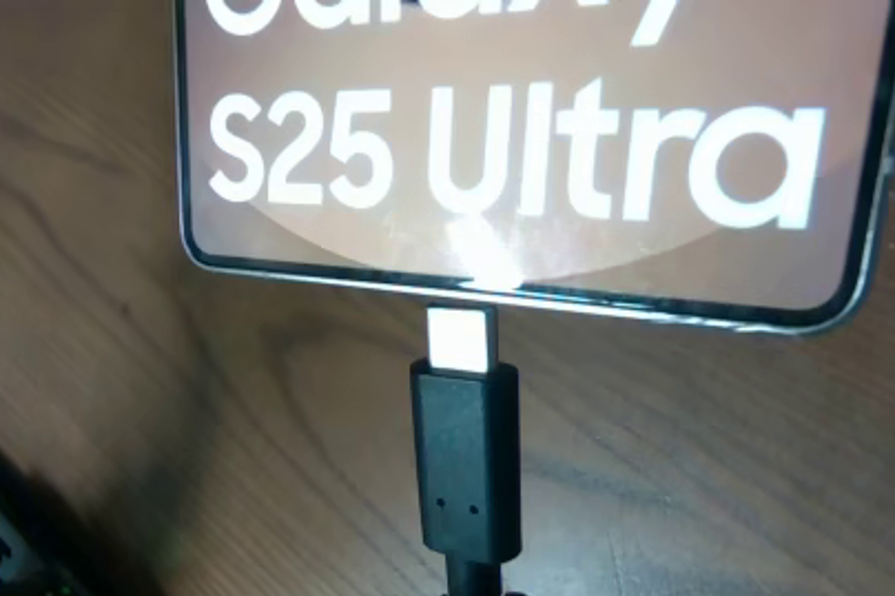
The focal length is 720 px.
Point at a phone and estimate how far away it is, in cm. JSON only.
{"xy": [592, 156], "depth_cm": 7.0}
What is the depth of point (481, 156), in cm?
7.4
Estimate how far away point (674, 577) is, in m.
0.263
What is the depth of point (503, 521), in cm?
9.1
